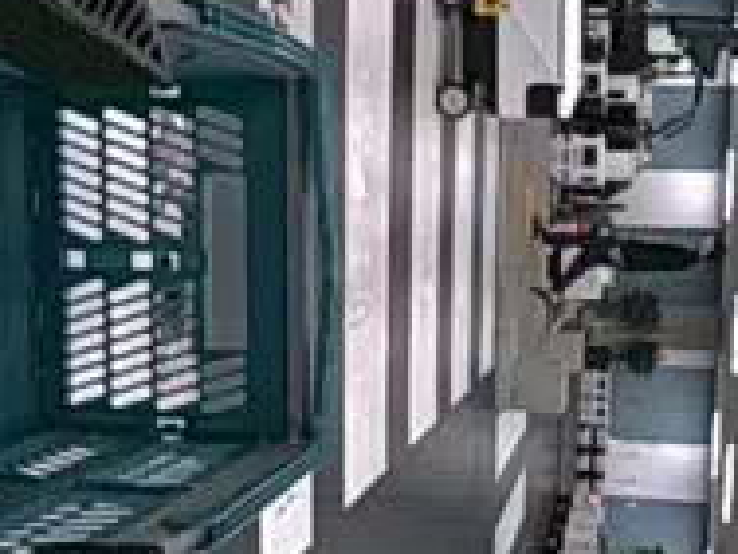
Work out how far pixel x=610, y=159 is from the camera's viewpoint. Answer in a sentence.

It's 937 cm away.

What's the z-distance of pixel x=547, y=80 from the camera? Tell me briefly.

About 421 cm.

Which would the camera see as farther away: pixel x=343, y=489 or pixel x=127, y=363? Answer in a sentence.

Pixel x=343, y=489 sits farther back.

Tell me how far into the scene pixel x=516, y=438 sits, measured from the camera. Answer in a sentence.

That's 789 cm.

how far is pixel x=724, y=288 from pixel x=127, y=363 in real life
Tell me briefly.

Roughly 1376 cm.

Would you say pixel x=618, y=371 lies more than 600 cm from where the camera is? Write 1 for yes and 0 for no.

1

Estimate the camera's range to pixel x=724, y=288. Tell me briefly.

About 1294 cm.

How far is pixel x=610, y=159 located from pixel x=516, y=438? Tell me briefly.

About 347 cm.

